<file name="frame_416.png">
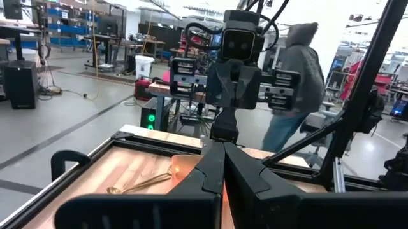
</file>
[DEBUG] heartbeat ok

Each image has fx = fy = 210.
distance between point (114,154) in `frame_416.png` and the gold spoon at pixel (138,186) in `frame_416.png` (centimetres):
18
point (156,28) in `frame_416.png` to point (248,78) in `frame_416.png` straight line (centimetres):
543
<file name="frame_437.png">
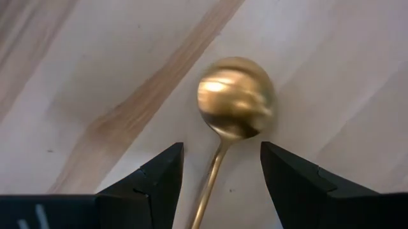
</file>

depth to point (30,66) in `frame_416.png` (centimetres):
288
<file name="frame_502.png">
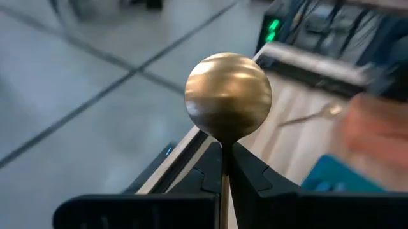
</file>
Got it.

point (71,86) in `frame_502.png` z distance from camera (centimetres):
193
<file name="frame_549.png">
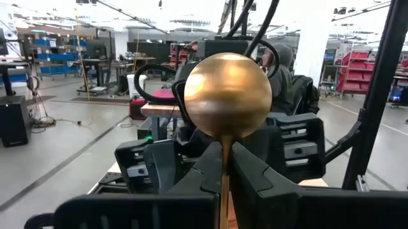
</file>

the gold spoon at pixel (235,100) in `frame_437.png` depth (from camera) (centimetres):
10
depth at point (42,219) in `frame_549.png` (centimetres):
46
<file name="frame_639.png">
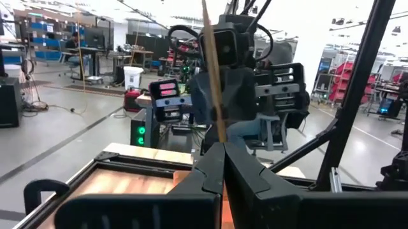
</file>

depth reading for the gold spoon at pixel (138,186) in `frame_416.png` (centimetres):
55
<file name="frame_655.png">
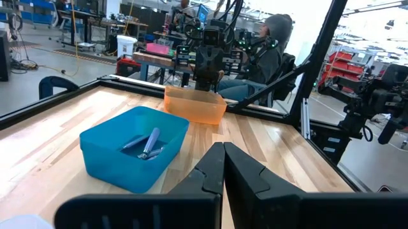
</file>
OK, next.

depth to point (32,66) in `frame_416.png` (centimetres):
291
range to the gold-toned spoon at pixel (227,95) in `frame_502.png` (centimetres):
9
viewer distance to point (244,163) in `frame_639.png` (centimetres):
8
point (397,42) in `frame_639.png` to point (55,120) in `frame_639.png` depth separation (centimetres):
128
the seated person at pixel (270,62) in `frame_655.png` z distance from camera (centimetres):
182
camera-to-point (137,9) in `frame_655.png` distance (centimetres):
454
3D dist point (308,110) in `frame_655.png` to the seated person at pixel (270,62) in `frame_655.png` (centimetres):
120
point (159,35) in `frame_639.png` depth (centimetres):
502
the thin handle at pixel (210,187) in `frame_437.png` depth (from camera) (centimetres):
12
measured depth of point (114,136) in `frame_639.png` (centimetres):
290
